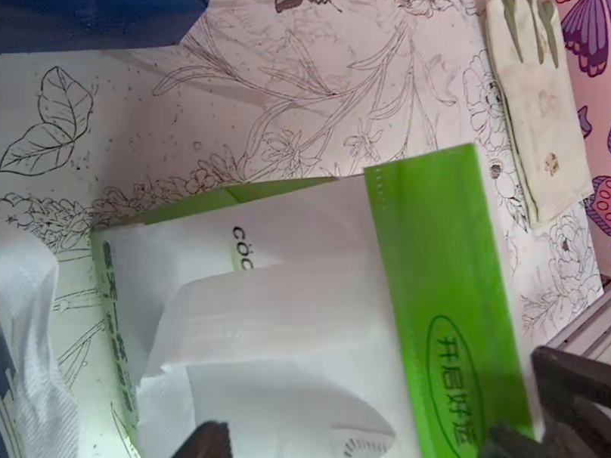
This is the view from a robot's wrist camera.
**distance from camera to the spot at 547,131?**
~0.551 m

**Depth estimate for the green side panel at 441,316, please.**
~0.130 m

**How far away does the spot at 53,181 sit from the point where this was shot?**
~0.325 m

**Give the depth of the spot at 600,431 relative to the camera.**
~0.118 m

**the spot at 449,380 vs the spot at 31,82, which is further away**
the spot at 31,82

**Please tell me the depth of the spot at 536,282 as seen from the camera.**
~0.555 m

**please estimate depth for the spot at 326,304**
~0.149 m

